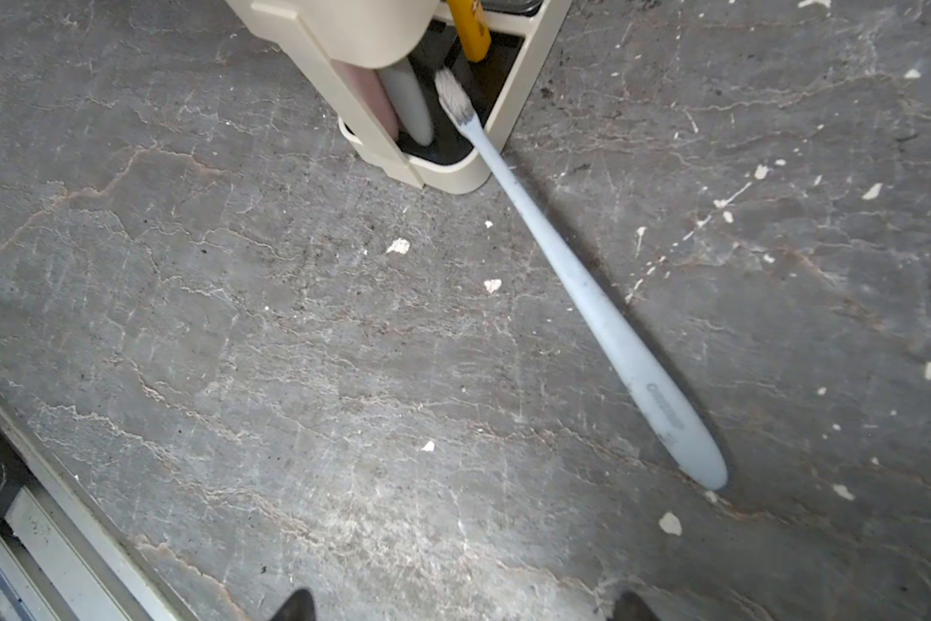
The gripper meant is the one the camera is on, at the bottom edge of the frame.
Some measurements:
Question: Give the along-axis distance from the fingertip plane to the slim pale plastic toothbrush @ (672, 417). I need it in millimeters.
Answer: 84

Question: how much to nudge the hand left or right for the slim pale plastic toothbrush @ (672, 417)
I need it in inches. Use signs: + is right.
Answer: +2.9

